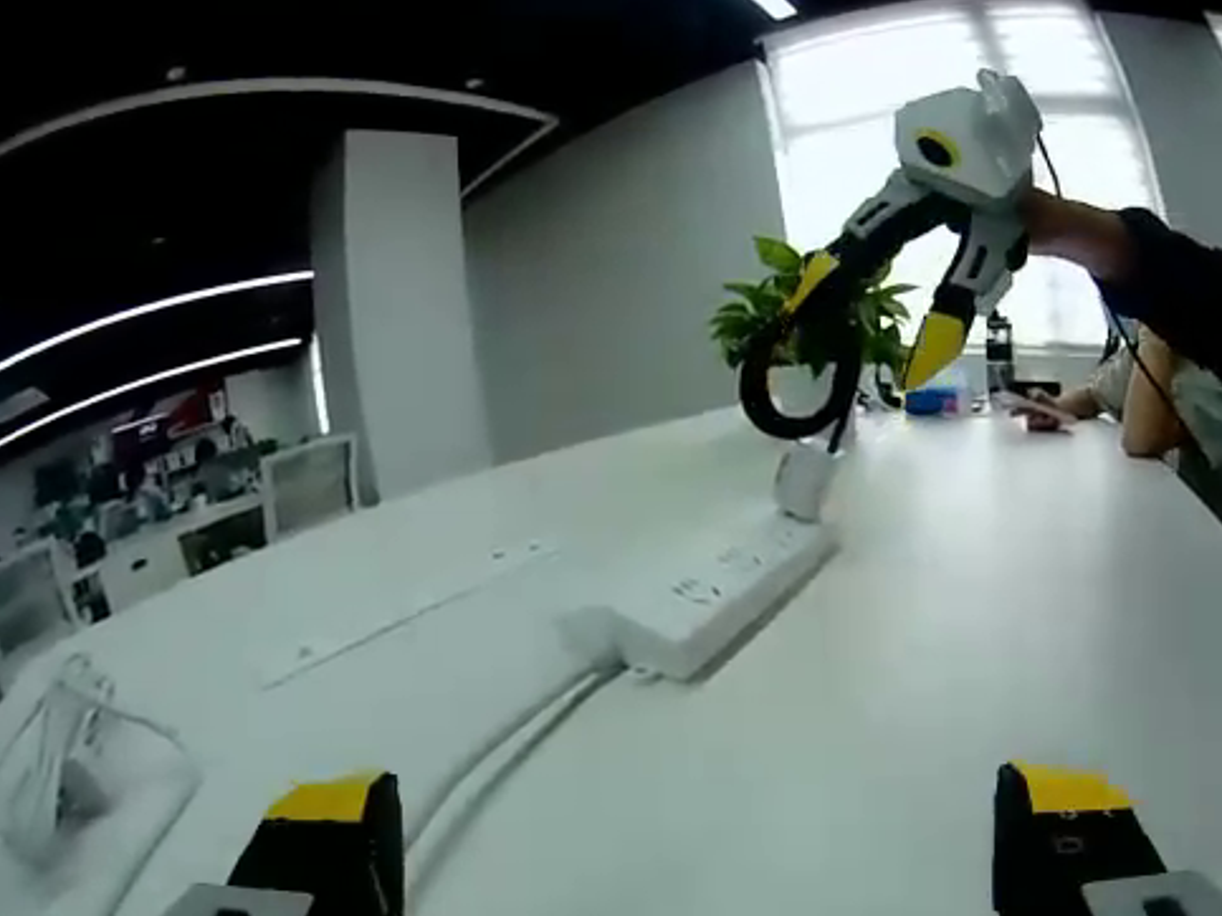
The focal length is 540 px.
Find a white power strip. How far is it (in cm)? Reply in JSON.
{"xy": [681, 608], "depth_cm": 25.8}
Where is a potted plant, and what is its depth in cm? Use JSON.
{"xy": [800, 380], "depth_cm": 87.1}
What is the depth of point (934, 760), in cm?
17.1
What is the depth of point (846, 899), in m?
0.123
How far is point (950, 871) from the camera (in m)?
0.123
